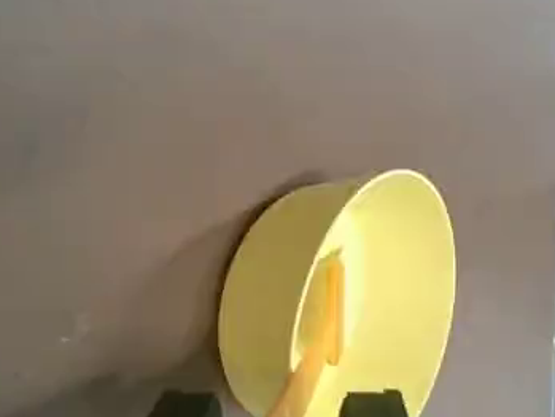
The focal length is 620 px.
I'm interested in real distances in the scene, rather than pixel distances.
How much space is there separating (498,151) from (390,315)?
0.633 feet

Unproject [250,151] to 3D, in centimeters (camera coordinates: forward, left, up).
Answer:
(22.8, 1.0, 2.1)

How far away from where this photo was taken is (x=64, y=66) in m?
0.17

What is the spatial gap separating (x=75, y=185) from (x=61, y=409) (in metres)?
0.06

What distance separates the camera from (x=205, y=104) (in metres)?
0.21

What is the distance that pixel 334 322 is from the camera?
242mm

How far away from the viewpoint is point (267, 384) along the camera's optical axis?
0.20 meters

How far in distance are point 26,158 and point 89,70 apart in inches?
1.19

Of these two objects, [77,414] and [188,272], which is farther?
[188,272]

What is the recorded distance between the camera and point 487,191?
0.41 meters

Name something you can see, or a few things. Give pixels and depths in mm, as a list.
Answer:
- gray cup brush (317, 347): 214 mm
- yellow bowl (423, 236): 265 mm

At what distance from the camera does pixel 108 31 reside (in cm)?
17.8

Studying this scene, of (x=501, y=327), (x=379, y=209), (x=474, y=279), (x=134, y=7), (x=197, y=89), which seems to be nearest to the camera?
(x=134, y=7)

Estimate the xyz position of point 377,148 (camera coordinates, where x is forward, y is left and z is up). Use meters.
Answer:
(0.295, -0.048, 0.029)

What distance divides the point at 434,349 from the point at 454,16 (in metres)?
0.19

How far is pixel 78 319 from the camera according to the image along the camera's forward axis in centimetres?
18.0

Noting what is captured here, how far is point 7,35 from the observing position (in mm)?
157

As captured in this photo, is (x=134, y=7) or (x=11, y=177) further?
(x=134, y=7)
